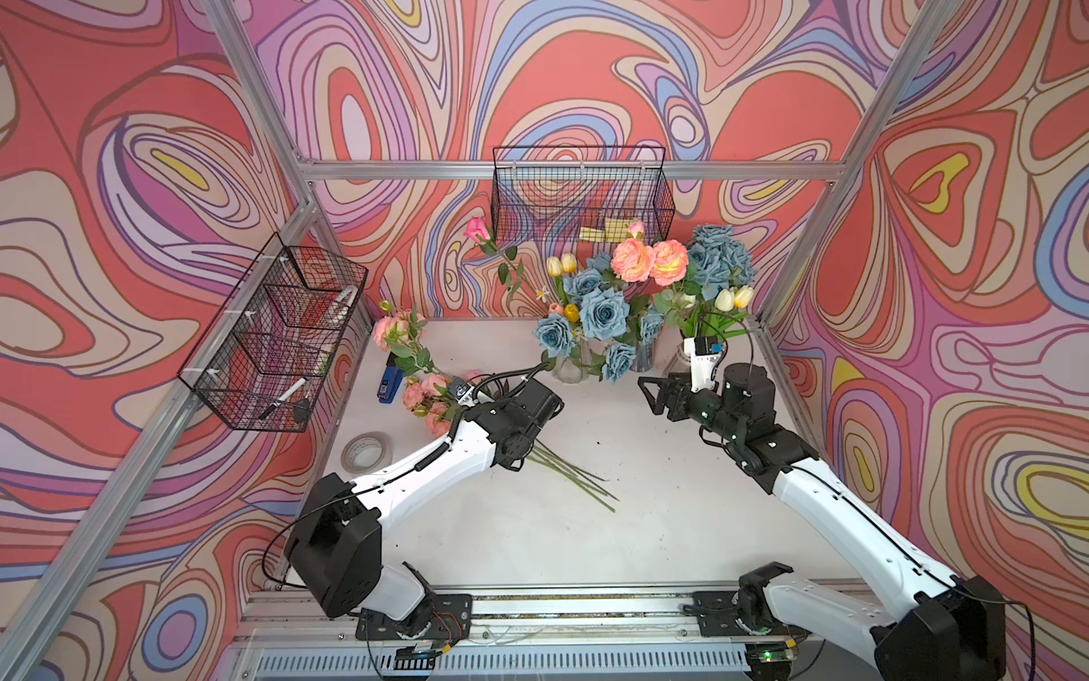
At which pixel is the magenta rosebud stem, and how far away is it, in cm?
(477, 230), 83.6 cm
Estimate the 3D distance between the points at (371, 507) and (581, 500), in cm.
54.9
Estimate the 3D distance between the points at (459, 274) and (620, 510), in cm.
73.4
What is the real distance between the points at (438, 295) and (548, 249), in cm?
35.0
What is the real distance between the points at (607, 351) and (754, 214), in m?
0.578
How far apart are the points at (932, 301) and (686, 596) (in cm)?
68.7
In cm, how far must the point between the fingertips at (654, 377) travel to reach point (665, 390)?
10.0
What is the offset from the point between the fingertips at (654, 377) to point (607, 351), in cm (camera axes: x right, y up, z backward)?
-9.0, 4.9, 1.4
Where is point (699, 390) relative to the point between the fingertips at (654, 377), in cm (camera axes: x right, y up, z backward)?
5.1, -1.7, 9.6
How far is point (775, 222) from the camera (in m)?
1.044
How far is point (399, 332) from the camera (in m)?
0.899
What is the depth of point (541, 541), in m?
0.848
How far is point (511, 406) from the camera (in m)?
0.649
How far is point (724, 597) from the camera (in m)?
0.763
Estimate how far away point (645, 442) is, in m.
0.977
